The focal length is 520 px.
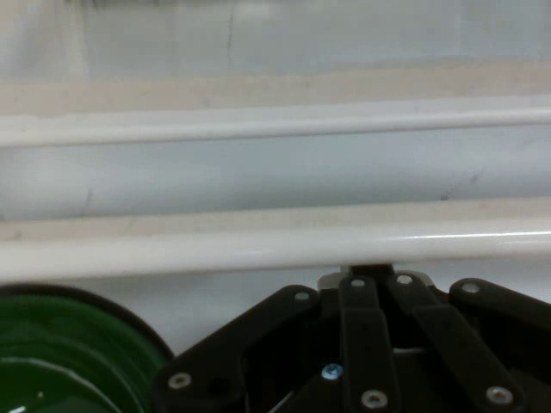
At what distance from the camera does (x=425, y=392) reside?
0.341 feet

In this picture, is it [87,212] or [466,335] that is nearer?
[466,335]

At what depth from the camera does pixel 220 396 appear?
0.10 meters

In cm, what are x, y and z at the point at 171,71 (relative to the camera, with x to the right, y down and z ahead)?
(-6.6, -8.5, 33.0)

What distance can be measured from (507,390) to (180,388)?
61mm

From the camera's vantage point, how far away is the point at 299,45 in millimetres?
329

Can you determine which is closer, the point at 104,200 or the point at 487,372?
the point at 487,372

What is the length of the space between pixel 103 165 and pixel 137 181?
0.02 metres

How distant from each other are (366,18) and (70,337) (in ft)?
0.81

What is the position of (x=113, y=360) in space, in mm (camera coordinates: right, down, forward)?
(-67, 64, 217)

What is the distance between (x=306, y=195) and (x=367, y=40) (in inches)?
4.19

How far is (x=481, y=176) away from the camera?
11.90 inches

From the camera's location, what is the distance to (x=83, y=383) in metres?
0.23

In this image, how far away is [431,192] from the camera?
305 mm

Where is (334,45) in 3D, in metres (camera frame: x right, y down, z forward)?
(0.037, -0.101, 0.330)

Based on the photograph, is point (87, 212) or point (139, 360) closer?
point (139, 360)

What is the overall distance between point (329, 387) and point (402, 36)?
276mm

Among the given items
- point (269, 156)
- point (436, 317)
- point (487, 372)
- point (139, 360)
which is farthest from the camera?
point (269, 156)

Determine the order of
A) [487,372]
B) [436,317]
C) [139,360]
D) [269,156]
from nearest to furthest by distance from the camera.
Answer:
[487,372] → [436,317] → [139,360] → [269,156]

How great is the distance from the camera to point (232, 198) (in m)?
0.31

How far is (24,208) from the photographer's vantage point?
310 mm

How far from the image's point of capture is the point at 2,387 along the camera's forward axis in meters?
0.23

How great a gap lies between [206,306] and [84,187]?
0.338ft
